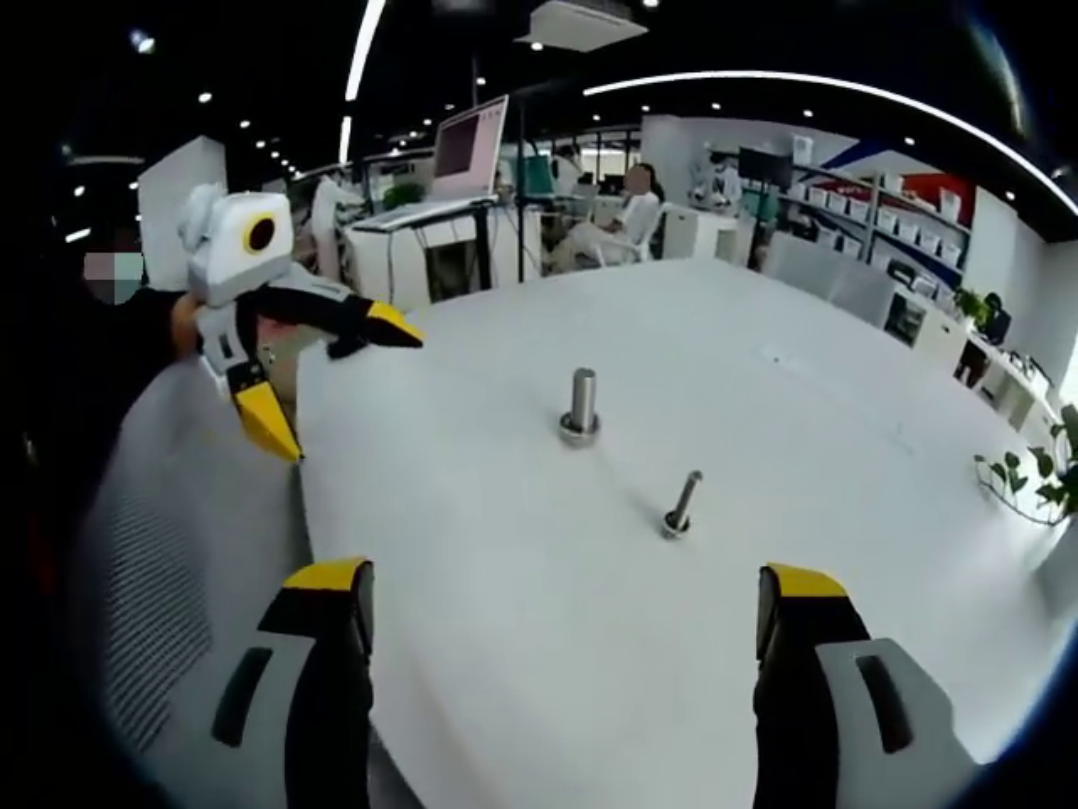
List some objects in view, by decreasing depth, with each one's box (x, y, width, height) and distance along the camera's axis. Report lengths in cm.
white desk: [344, 206, 197, 106], 186.0 cm
computer monitor: [430, 96, 79, 105], 66.5 cm
silver metal bolt: [559, 367, 41, 80], 29.8 cm
white desk: [298, 261, 767, 548], 25.6 cm
silver metal bolt: [662, 470, 40, 69], 22.4 cm

